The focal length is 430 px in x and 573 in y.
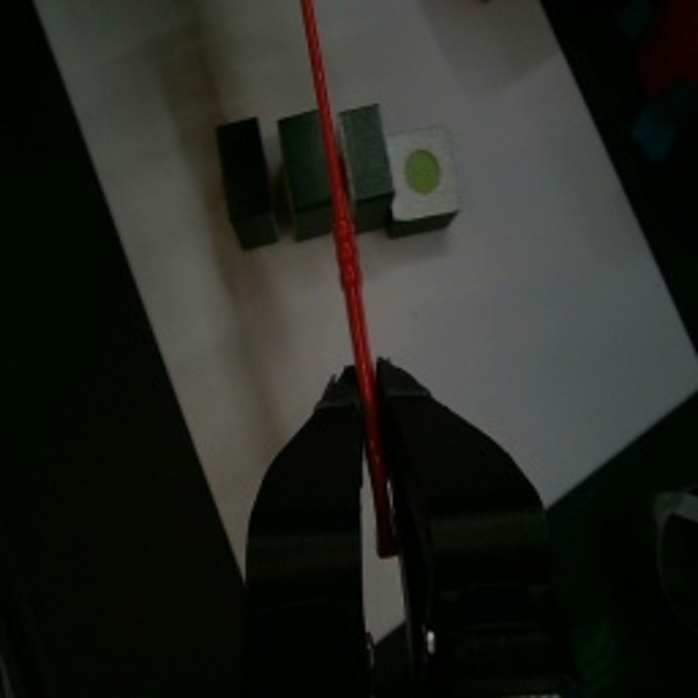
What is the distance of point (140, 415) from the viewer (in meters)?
0.23

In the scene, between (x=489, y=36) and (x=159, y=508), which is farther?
(x=489, y=36)

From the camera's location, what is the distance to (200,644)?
224mm

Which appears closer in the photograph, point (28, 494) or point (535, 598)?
point (535, 598)

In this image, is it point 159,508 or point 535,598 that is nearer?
point 535,598

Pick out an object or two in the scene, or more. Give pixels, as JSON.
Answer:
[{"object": "blade", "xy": [334, 192]}]

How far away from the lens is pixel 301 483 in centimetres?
8.2

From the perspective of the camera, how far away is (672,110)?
0.26 metres

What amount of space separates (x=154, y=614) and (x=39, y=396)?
10.7 cm

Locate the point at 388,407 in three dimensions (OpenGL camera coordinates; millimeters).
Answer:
(10, -11, -111)

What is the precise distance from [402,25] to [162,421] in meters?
0.23

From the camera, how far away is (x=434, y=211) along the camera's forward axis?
23.2 cm

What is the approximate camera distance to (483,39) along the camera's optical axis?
0.869 ft

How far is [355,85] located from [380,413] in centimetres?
19.0

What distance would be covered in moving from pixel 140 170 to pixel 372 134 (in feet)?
0.43

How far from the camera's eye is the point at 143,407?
0.758ft

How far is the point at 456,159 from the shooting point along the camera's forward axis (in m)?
0.26

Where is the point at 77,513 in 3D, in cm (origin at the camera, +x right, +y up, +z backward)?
(-14.6, -6.5, -22.4)
